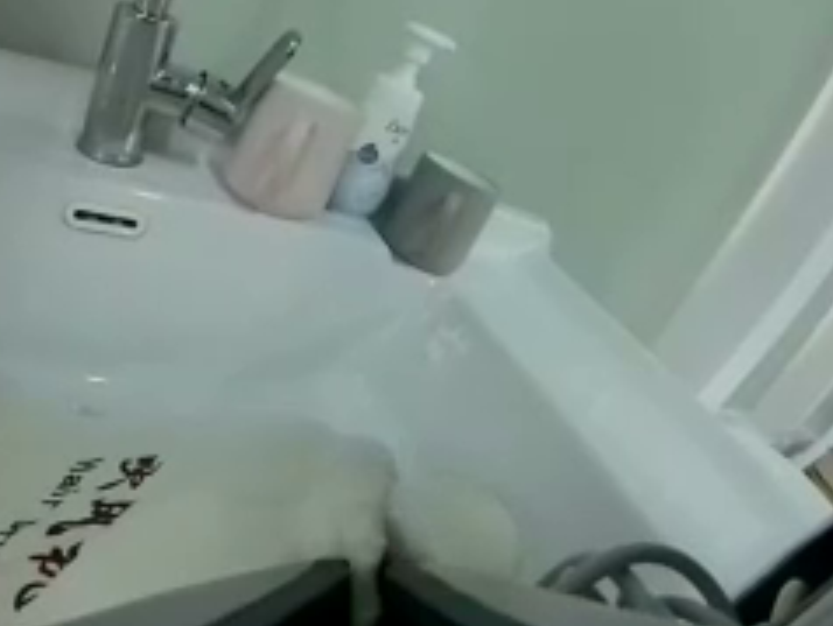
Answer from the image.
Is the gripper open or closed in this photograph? The gripper appears to be almost fully closed.
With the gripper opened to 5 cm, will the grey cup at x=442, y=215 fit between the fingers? no
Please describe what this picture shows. The picture shows a tilted view of a white washbasin with a metal tap, two cups and a pump bottle along its rim, while a pale cloth item with dark lettering lies in front of the gripper near a grey cord.
